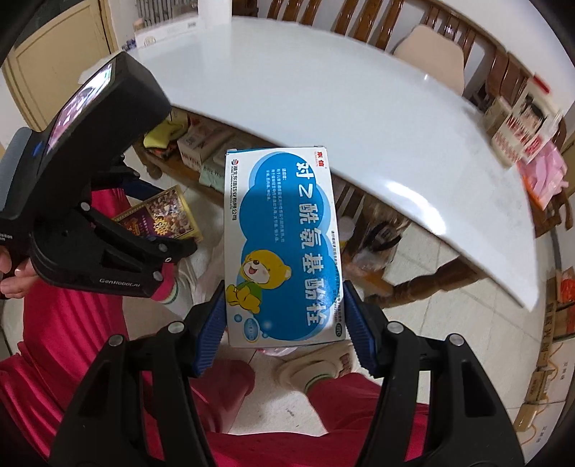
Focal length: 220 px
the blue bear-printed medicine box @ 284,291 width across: 0.058m
